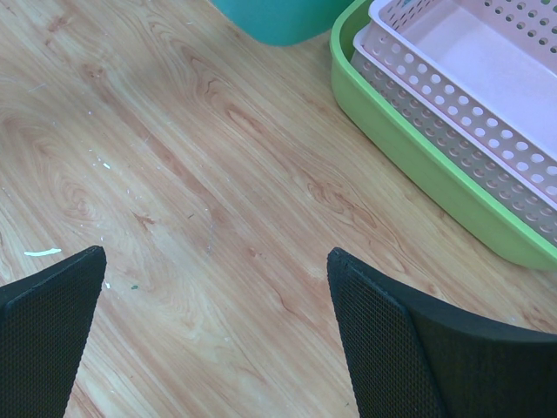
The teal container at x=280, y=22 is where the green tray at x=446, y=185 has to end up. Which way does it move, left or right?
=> left
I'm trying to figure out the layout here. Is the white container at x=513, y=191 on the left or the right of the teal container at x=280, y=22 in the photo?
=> right
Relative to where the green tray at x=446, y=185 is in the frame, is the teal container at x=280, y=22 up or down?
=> up
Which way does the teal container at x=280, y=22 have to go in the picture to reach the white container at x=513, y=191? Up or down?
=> down
